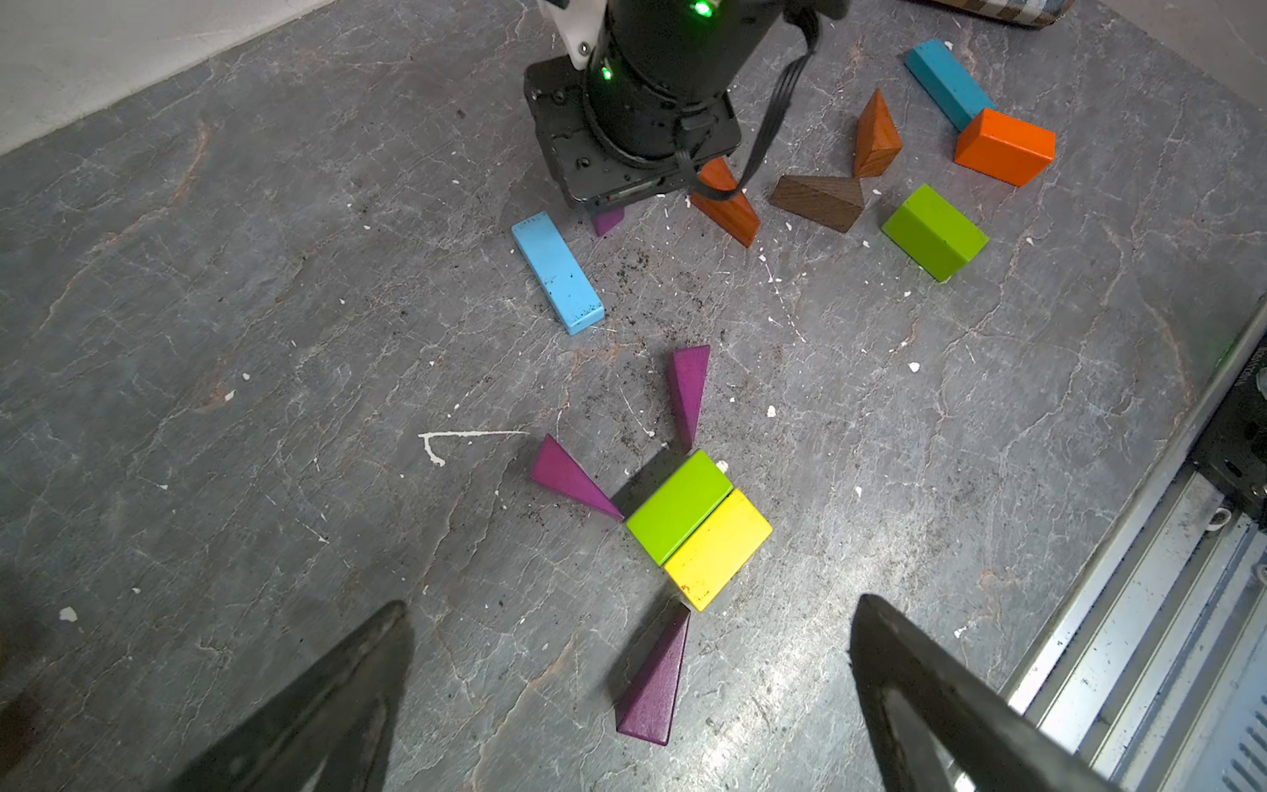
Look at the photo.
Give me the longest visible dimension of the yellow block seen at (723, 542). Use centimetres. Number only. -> 5.8
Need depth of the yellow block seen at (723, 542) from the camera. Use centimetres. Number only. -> 24.2
